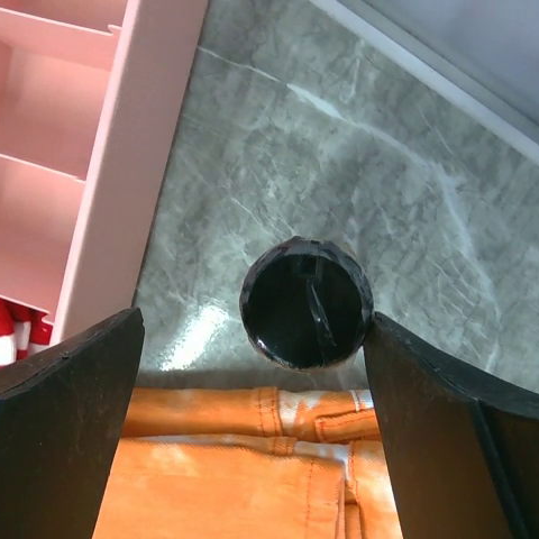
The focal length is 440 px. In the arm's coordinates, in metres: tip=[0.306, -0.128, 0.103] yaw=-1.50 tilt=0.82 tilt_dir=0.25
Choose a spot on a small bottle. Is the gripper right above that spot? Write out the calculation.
Small bottle: at (305, 298)
Where the gripper would land: (249, 321)
Offset right in the image ≈ 0.020 m
Offset up in the image ≈ 0.010 m
Image right, in the arm's axes = (cos(yaw), sin(yaw)) = (cos(-1.50), sin(-1.50)) = (0.071, -0.997)
Image up, in the arm's axes = (-sin(yaw), cos(yaw)) = (0.997, 0.071)
Move = offset right * image right + offset up * image up = 0.020 * (0.071, -0.997) + 0.010 * (0.997, 0.071) = (0.011, -0.019) m
Target = tip + move = (0.306, -0.128) + (0.011, -0.019) = (0.317, -0.147) m
Length of the move = sqrt(0.011^2 + (-0.019)^2) = 0.022 m
Lined up (within 0.02 m)? 0.022 >= 0.02, so no
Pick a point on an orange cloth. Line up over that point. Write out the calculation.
Orange cloth: at (271, 463)
Where the gripper would land: (249, 321)
Offset right in the image ≈ -0.002 m
Offset up in the image ≈ -0.077 m
Image right, in the arm's axes = (cos(yaw), sin(yaw)) = (cos(-1.50), sin(-1.50)) = (0.071, -0.997)
Image up, in the arm's axes = (-sin(yaw), cos(yaw)) = (0.997, 0.071)
Move = offset right * image right + offset up * image up = -0.002 * (0.071, -0.997) + (-0.077) * (0.997, 0.071) = (-0.077, -0.003) m
Target = tip + move = (0.306, -0.128) + (-0.077, -0.003) = (0.229, -0.131) m
Length of the move = sqrt((-0.077)^2 + (-0.003)^2) = 0.077 m
Lined up to begin with (within 0.02 m)? 0.077 >= 0.02, so no
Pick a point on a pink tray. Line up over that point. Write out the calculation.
Pink tray: at (38, 106)
Where the gripper would land: (249, 321)
Offset right in the image ≈ -0.147 m
Offset up in the image ≈ 0.104 m
Image right, in the arm's axes = (cos(yaw), sin(yaw)) = (cos(-1.50), sin(-1.50)) = (0.071, -0.997)
Image up, in the arm's axes = (-sin(yaw), cos(yaw)) = (0.997, 0.071)
Move = offset right * image right + offset up * image up = -0.147 * (0.071, -0.997) + 0.104 * (0.997, 0.071) = (0.093, 0.154) m
Target = tip + move = (0.306, -0.128) + (0.093, 0.154) = (0.399, 0.026) m
Length of the move = sqrt(0.093^2 + 0.154^2) = 0.180 m
Lined up to begin with (within 0.02 m)? 0.180 >= 0.02, so no
